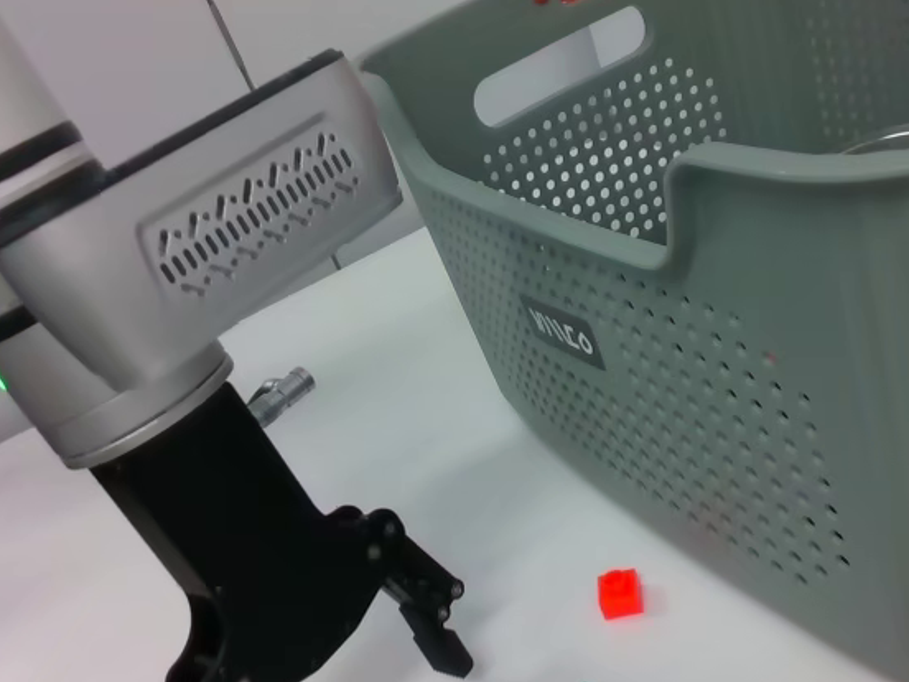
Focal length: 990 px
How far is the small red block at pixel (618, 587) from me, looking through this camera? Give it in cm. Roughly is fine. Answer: About 39cm
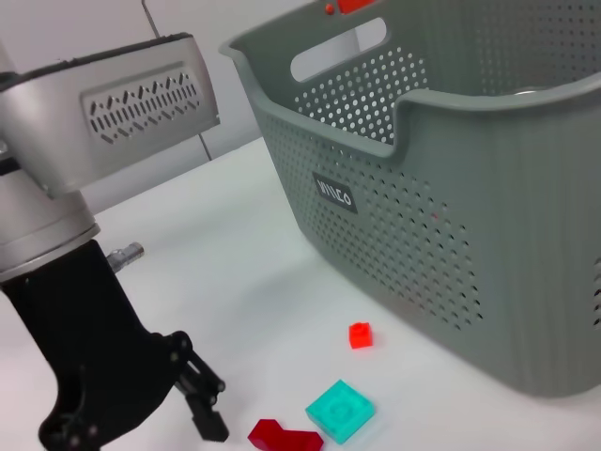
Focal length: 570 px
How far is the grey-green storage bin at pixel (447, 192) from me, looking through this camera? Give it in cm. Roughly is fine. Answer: About 28cm
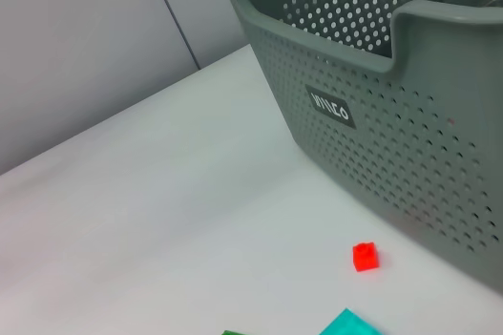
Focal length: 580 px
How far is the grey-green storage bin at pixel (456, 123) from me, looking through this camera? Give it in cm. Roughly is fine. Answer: About 27cm
